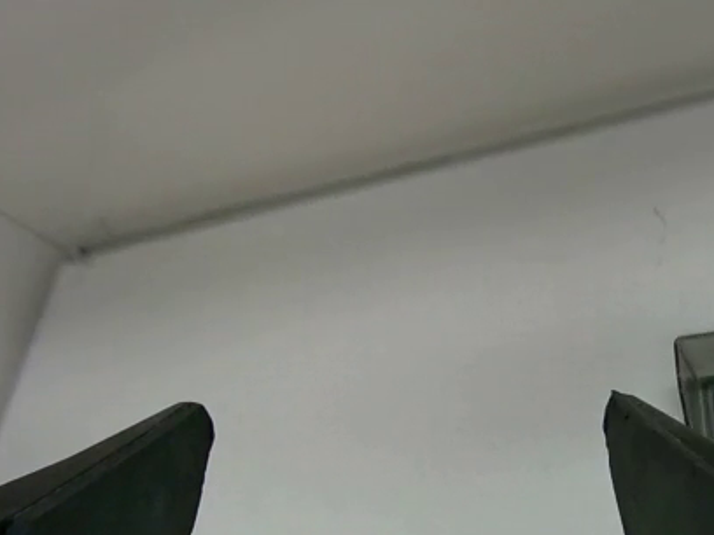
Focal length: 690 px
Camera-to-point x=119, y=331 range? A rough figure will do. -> approximately 0.91 m
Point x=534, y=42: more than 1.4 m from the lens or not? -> no
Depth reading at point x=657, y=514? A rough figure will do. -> approximately 0.11 m
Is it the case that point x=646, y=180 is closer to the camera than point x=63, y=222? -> yes
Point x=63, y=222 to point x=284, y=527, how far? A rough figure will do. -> approximately 0.62 m
